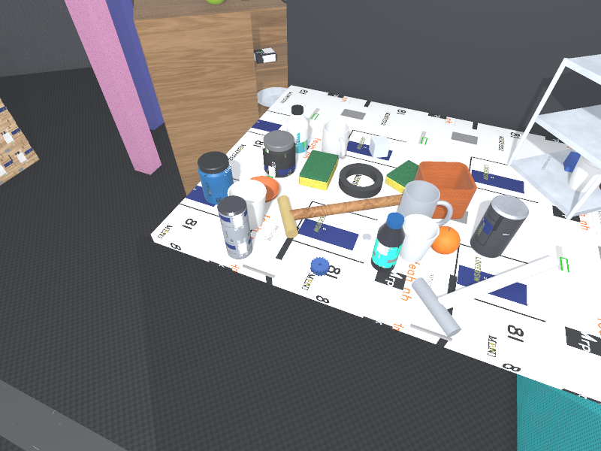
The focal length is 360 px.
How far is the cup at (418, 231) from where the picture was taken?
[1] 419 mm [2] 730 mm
2
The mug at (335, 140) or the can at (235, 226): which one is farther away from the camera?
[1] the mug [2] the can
1
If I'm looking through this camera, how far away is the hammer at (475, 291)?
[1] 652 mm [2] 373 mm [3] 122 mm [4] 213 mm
1
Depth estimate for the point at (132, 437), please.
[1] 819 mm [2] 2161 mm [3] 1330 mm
3
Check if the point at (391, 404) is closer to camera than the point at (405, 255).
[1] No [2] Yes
1
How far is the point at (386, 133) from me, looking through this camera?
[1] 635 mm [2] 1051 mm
2
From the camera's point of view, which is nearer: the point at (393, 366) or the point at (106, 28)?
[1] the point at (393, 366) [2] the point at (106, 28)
1
